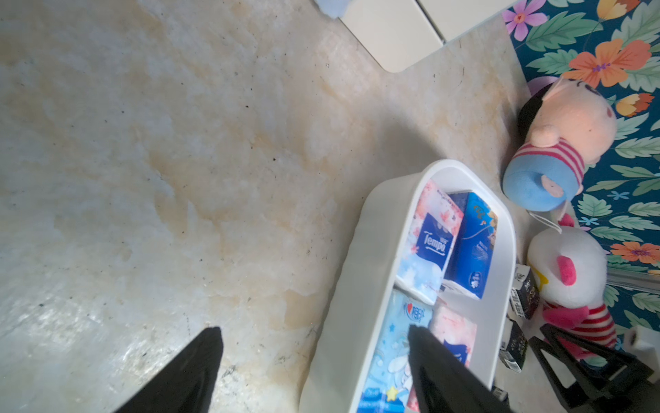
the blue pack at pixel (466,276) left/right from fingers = 4.6 in to the right.
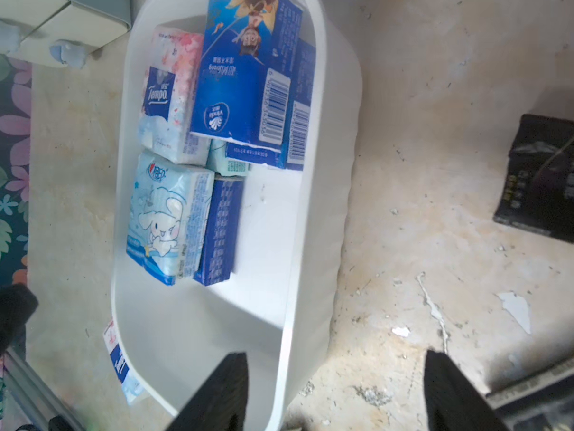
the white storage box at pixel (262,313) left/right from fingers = 1.8 in to the left.
